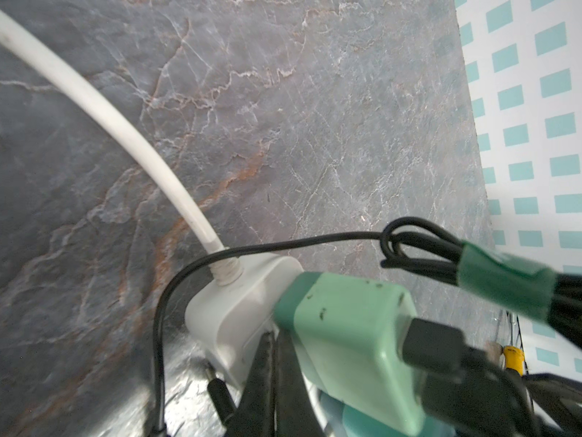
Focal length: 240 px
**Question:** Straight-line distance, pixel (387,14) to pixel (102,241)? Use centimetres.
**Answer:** Around 29.9 cm

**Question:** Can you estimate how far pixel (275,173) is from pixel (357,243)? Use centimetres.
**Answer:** Around 8.8 cm

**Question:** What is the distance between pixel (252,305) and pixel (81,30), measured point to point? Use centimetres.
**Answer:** Around 11.6 cm

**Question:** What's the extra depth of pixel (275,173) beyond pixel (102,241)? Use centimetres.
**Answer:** Around 5.6 cm

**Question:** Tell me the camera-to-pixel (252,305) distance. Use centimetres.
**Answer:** Around 9.2 cm

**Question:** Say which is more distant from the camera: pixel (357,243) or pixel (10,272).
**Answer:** Pixel (357,243)

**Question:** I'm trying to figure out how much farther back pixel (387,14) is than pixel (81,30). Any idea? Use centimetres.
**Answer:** Around 15.9 cm

